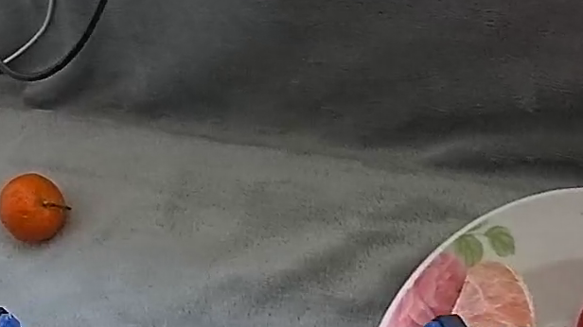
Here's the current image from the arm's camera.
- width (the brown fruit at (29, 203)): 38 mm
- camera depth of the floral-rimmed white ceramic plate: 198 mm
- the brown fruit at (29, 203) / the floral-rimmed white ceramic plate at (576, 242) distance: 259 mm
